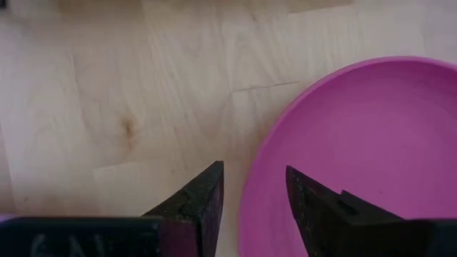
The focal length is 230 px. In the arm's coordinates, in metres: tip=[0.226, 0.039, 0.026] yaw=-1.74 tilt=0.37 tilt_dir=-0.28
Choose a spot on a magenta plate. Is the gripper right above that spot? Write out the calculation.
Magenta plate: pixel (364, 132)
Where the gripper would land: (243, 159)
Error right in the image ≈ 0.081 m
Error up in the image ≈ 0.018 m
Image right, in the arm's axes = (cos(yaw), sin(yaw)) = (cos(-1.74), sin(-1.74)) = (-0.168, -0.986)
Image up, in the arm's axes = (-sin(yaw), cos(yaw)) = (0.986, -0.168)
Move = error right × image right + error up × image up = 0.081 × (-0.168, -0.986) + 0.018 × (0.986, -0.168) = (0.004, -0.083) m
New position = tip + move = (0.226, 0.039) + (0.004, -0.083) = (0.230, -0.044) m
Distance to move = √(0.004² + (-0.083)²) = 0.083 m
Lined up (within 0.02 m)? 0.083 ≥ 0.02, so no
